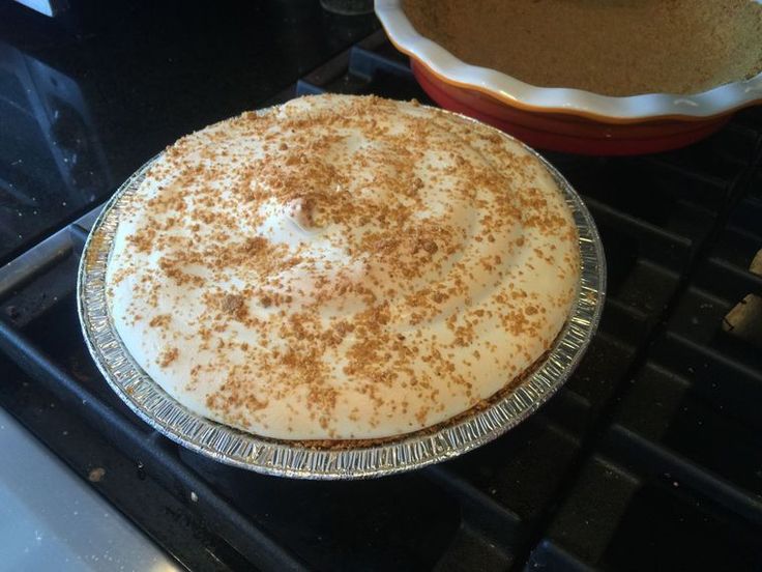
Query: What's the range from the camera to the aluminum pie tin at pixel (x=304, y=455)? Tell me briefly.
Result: 392 mm from the camera.
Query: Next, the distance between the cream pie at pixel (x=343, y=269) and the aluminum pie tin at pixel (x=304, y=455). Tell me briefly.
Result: Somewhere around 81 mm.
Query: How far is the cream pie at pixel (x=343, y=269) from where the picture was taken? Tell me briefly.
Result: Depth: 418 mm.
